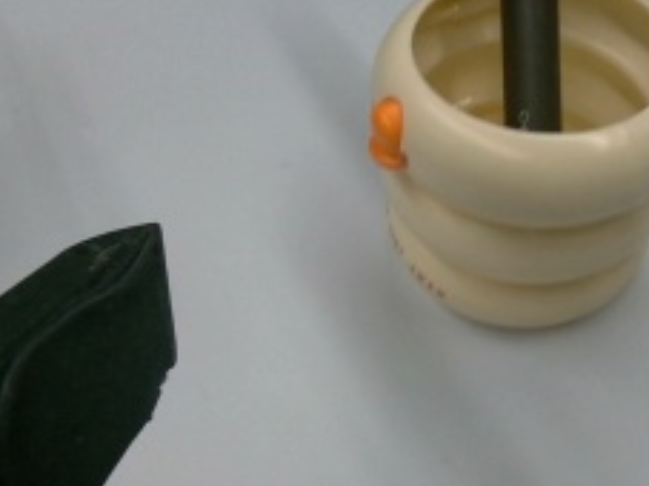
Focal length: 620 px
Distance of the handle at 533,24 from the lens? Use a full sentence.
The handle at 533,24 appears at a camera distance of 18.2 cm.

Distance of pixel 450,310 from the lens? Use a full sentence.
Pixel 450,310 appears at a camera distance of 24.0 cm.

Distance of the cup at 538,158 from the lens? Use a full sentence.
The cup at 538,158 appears at a camera distance of 15.5 cm.

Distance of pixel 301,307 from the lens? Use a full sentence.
Pixel 301,307 appears at a camera distance of 25.3 cm.

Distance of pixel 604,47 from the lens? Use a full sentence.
Pixel 604,47 appears at a camera distance of 20.5 cm.

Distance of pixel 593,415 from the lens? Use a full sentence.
Pixel 593,415 appears at a camera distance of 20.8 cm.

